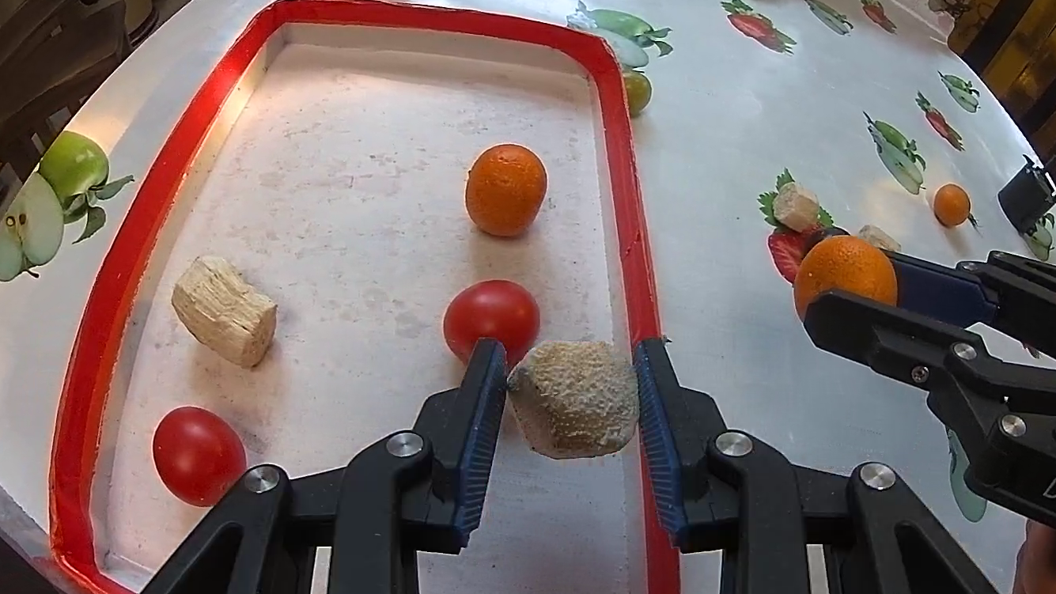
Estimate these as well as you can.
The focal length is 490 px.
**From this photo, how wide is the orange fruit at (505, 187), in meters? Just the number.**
0.030

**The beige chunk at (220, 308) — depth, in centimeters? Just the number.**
13.0

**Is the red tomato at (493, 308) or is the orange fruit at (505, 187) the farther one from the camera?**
orange fruit

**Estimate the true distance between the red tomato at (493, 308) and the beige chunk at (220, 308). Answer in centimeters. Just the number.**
9.4

